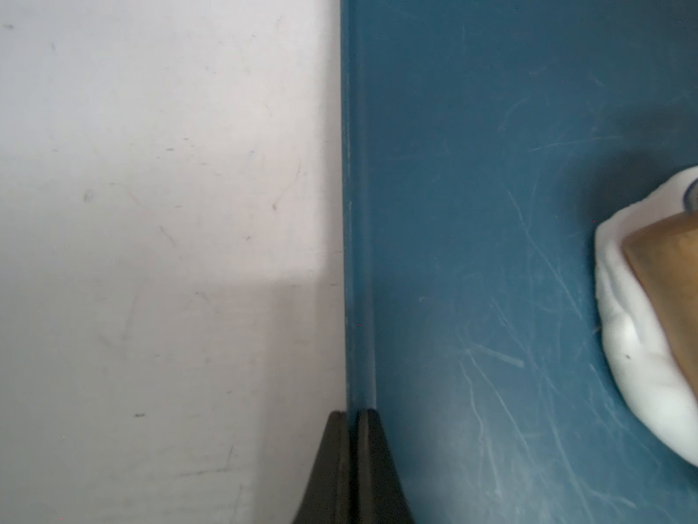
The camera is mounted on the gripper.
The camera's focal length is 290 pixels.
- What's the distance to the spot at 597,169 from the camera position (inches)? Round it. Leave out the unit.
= 4
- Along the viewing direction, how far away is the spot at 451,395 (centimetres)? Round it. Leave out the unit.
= 10
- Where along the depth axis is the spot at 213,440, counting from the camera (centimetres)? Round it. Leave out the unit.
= 10
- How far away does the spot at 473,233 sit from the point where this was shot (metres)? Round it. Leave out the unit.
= 0.10
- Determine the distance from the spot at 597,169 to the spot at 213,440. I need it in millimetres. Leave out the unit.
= 162
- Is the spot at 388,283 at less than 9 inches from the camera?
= yes
